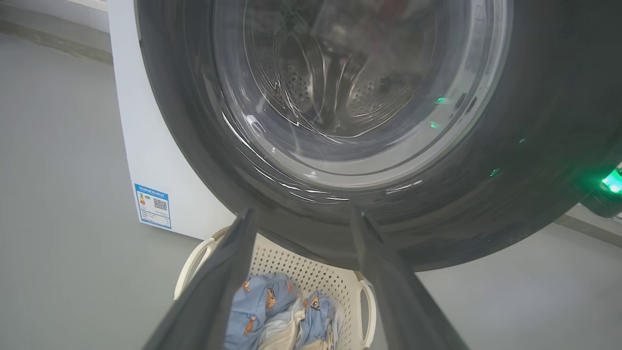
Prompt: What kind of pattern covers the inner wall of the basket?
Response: The basket's wall is covered with many small holes.

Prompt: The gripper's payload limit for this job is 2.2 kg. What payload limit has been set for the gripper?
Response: 2.2 kg

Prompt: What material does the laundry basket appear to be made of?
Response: The basket appears to be made of plastic.

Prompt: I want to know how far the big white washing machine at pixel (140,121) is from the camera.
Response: 37.2 cm

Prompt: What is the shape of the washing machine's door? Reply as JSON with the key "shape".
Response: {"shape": "round"}

